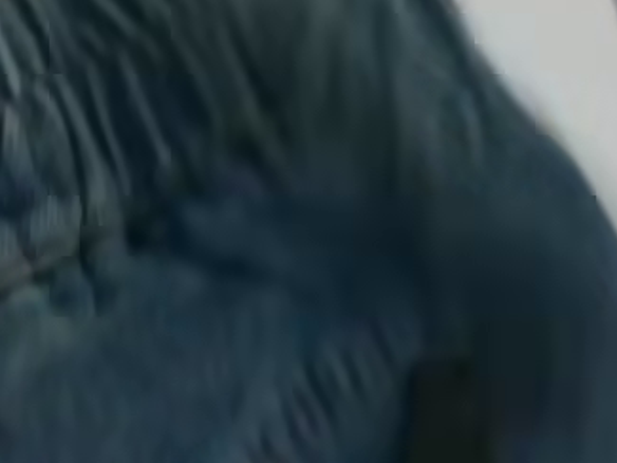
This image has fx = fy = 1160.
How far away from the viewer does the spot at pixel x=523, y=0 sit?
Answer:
0.354 m
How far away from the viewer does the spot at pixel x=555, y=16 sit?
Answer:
0.372 m
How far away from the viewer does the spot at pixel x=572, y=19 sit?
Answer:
0.384 m
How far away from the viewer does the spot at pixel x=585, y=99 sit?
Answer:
0.386 m
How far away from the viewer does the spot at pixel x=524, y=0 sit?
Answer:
0.355 m
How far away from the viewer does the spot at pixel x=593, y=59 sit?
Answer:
0.396 m
